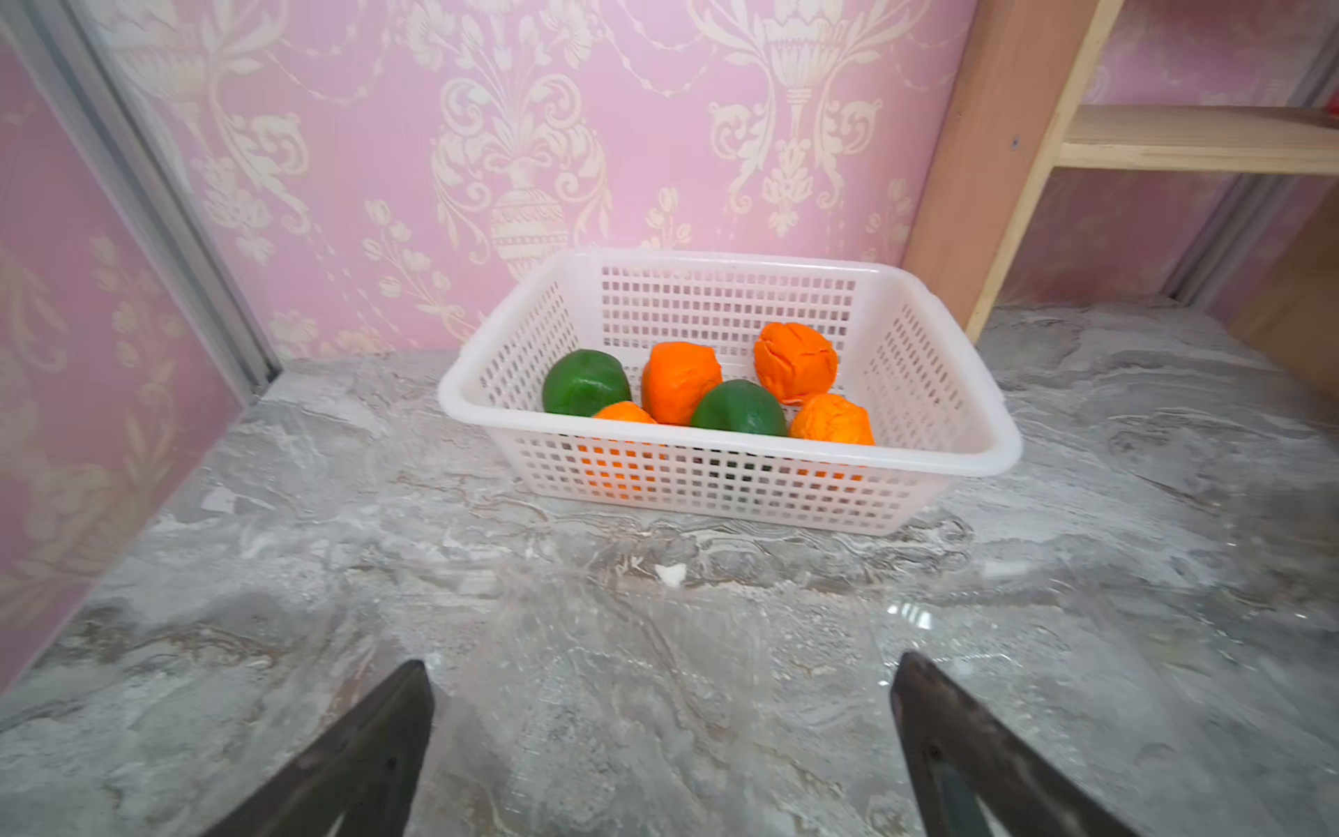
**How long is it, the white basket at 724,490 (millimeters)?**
Roughly 350mm at its longest.

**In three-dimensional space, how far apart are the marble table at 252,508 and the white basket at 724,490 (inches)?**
Best guess: 14in.

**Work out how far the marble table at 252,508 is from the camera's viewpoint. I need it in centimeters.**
That's 36cm.

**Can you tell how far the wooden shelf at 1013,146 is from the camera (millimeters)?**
That's 364mm.

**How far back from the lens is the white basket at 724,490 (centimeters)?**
Somewhere near 32cm.

